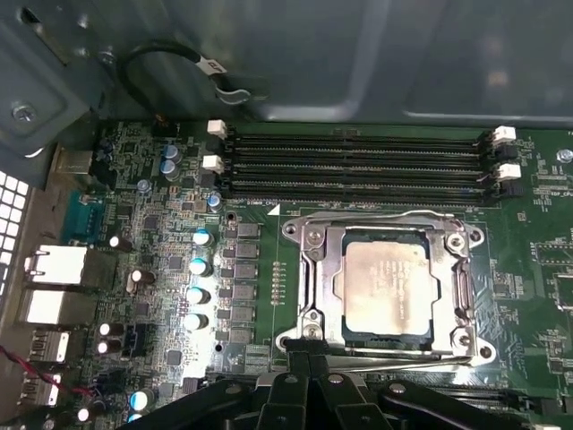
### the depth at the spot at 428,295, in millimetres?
169 millimetres.

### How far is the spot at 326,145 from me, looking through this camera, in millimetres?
196 millimetres.

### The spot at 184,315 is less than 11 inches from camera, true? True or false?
True.

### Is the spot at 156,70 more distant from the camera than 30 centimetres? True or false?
False.

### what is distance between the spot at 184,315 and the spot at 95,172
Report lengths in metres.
0.086 metres.

